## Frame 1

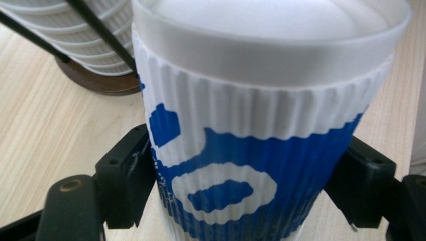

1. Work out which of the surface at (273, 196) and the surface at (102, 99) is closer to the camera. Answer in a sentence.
The surface at (273, 196) is the nearer one.
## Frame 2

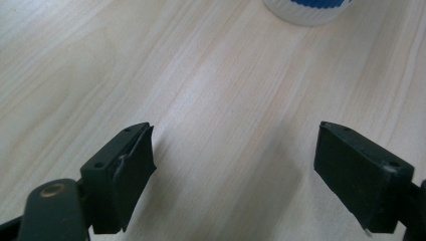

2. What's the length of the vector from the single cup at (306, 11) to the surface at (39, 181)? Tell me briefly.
roughly 0.171 m
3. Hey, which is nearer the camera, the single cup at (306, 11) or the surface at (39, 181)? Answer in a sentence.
The closer one is the surface at (39, 181).
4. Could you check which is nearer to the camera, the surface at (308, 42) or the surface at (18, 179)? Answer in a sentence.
The surface at (18, 179) sits closer.
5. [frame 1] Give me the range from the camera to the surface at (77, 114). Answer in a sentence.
Its depth is about 0.179 m.
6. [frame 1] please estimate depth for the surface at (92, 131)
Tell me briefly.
Roughly 0.176 m from the viewpoint.
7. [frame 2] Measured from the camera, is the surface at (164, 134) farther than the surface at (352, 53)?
no
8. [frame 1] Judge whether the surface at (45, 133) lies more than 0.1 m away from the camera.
yes
